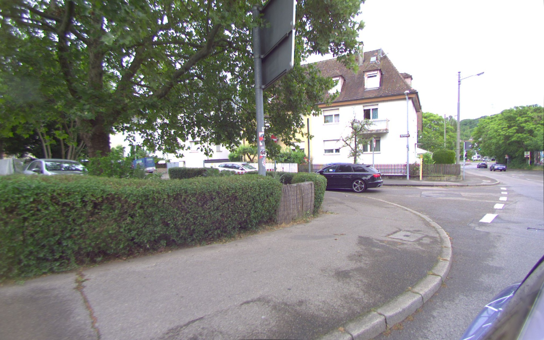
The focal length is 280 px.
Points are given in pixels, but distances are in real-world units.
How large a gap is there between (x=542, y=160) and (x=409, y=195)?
57937 mm

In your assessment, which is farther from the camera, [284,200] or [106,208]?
[284,200]

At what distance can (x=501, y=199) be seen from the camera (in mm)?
11645

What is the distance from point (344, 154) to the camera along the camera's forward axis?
26.7 metres

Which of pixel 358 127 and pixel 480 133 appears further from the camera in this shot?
pixel 480 133

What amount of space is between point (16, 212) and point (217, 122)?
688 cm

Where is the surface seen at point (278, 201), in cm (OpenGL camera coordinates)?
(21, -67, -576)

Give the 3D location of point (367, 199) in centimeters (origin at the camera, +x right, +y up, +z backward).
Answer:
(377, -118, -1074)

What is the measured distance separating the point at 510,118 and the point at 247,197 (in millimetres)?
71037

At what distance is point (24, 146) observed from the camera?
783 inches

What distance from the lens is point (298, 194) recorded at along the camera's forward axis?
6601 millimetres

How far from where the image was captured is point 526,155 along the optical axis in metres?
56.5

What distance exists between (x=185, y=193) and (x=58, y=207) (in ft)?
4.98

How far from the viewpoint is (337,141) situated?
27107mm

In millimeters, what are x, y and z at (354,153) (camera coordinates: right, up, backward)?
(7305, 1077, -23818)

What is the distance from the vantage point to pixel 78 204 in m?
3.25

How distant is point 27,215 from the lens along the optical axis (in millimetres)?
3021

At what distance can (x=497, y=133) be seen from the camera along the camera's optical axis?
57641 mm

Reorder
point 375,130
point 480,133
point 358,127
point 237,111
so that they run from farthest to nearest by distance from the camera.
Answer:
1. point 480,133
2. point 375,130
3. point 358,127
4. point 237,111

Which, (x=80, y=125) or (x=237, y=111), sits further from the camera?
(x=237, y=111)

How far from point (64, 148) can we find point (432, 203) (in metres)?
23.3

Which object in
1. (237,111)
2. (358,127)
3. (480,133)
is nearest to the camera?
(237,111)

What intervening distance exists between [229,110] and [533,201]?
40.8 feet
